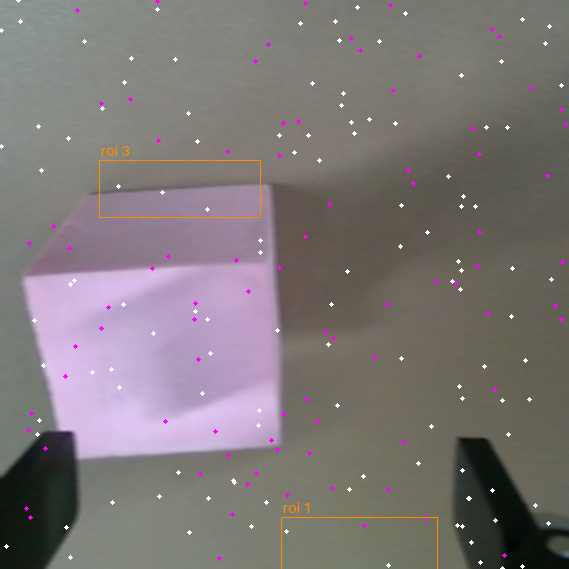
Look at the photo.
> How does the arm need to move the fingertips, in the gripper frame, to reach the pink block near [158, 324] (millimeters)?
27 left; 37 up; 2 forward
